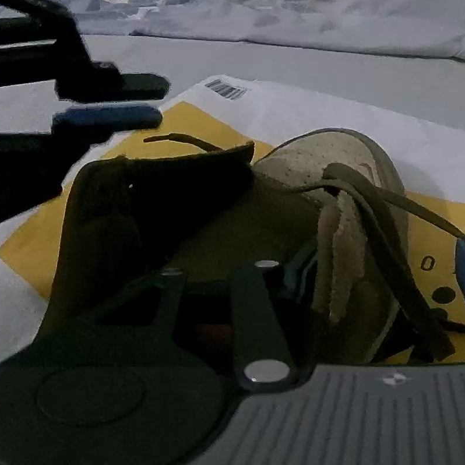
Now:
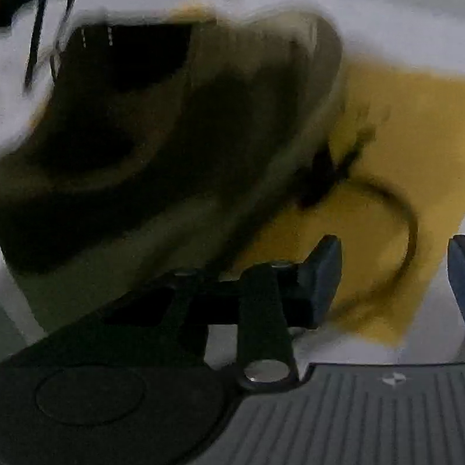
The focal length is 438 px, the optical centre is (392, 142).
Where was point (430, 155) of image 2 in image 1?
out of view
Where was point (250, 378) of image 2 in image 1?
on the gripper
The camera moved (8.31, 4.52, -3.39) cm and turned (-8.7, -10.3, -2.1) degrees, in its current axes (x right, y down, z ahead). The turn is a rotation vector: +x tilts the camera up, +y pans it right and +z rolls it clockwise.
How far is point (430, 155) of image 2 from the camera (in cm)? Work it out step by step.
Match in image 1: out of view, so can't triangulate
Depth ≈ 24.4 cm
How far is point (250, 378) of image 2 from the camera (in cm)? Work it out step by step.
Match in image 1: it moves with the camera, so can't triangulate
Depth ≈ 5.4 cm
